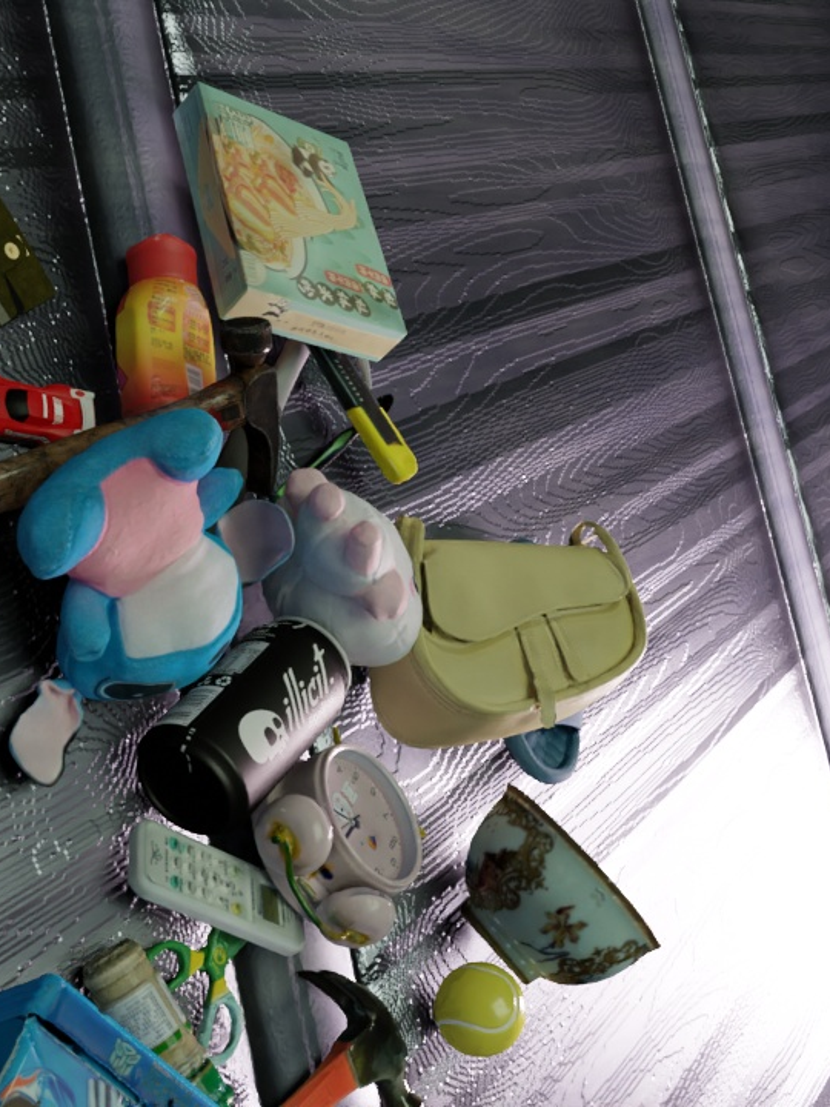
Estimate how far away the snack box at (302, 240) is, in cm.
102.4
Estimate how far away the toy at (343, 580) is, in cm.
93.9
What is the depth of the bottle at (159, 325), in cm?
93.7
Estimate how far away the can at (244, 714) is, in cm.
88.7
